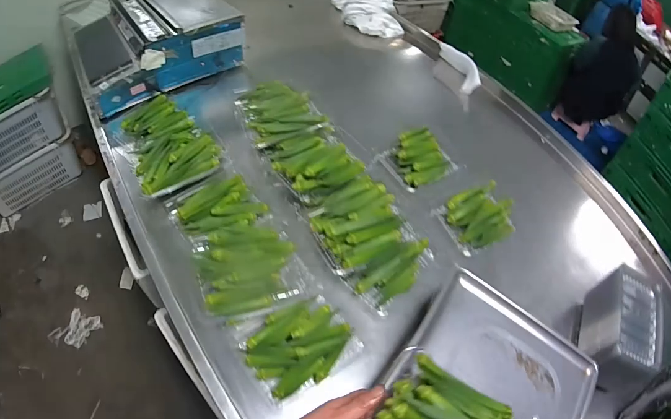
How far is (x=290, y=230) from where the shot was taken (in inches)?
26.75

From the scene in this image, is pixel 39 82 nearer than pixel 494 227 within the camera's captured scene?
No

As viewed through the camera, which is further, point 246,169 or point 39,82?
point 39,82

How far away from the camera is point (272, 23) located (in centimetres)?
138.6

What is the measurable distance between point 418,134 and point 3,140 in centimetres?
161.9

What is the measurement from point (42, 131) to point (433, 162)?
5.103ft

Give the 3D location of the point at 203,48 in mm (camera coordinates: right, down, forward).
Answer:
(-316, -409, 854)

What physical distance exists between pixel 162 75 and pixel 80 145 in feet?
3.923

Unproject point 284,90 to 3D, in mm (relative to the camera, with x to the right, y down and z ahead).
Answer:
(-114, -281, 863)

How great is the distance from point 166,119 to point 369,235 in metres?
0.528

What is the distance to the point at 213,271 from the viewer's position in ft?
1.847

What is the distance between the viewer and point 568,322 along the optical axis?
66.7 centimetres

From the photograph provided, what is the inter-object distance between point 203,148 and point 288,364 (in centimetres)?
44.6

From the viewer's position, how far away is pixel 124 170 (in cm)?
71.0

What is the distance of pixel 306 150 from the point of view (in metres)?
0.747

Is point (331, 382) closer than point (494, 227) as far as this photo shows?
Yes

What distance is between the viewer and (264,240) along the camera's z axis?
58.8 cm

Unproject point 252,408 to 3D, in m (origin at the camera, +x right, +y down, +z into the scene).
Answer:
(-0.114, 0.293, 0.497)

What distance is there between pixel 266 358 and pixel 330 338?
0.338 ft

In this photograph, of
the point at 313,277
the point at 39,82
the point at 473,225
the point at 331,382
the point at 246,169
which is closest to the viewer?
the point at 331,382

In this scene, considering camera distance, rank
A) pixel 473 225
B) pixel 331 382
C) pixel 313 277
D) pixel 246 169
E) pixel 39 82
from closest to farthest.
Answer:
1. pixel 331 382
2. pixel 313 277
3. pixel 473 225
4. pixel 246 169
5. pixel 39 82

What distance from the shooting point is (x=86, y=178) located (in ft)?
5.248

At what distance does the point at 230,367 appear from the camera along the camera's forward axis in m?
0.529
